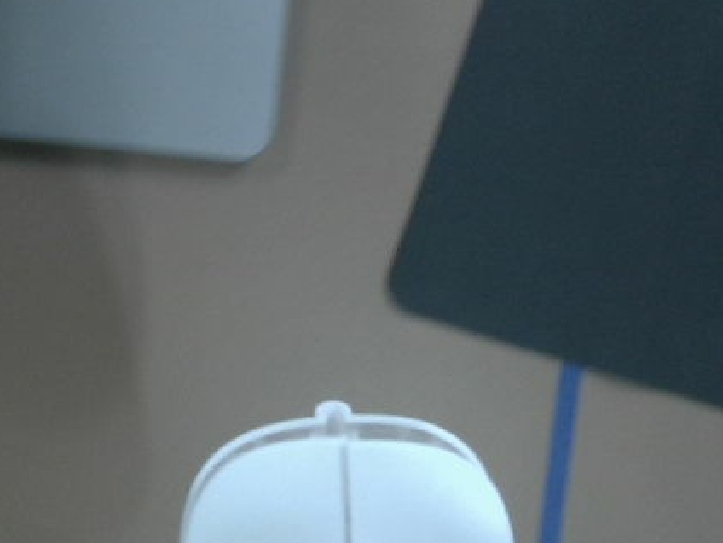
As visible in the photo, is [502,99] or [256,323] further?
[502,99]

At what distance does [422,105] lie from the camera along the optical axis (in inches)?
11.03

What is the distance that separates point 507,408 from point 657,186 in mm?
105

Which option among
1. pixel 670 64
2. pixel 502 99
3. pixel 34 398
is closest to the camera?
pixel 34 398

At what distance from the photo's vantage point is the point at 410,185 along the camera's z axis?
28.1 centimetres

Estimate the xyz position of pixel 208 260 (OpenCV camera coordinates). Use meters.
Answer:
(-0.050, -0.004, 0.258)

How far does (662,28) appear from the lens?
313mm

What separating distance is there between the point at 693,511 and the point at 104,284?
256 mm

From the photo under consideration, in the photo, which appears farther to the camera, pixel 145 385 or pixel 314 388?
pixel 314 388

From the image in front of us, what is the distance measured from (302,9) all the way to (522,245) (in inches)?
4.58

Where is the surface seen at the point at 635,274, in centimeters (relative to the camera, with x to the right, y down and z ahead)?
(10.6, 0.1, 32.0)

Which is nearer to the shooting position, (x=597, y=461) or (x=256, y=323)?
(x=256, y=323)

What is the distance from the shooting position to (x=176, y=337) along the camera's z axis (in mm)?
257

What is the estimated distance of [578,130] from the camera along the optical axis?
12.00 inches

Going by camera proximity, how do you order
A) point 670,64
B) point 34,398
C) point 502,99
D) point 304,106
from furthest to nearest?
point 670,64 > point 502,99 > point 304,106 > point 34,398

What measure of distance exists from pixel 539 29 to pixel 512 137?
0.039 m

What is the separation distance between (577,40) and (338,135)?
0.099m

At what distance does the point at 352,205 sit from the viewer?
27.4cm

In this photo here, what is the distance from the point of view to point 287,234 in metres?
0.267

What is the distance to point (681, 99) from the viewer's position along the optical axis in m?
0.320

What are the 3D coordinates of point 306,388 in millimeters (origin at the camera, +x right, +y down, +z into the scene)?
(-19, 41, 274)

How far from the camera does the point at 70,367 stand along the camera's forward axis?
0.245 meters

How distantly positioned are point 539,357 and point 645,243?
0.206ft
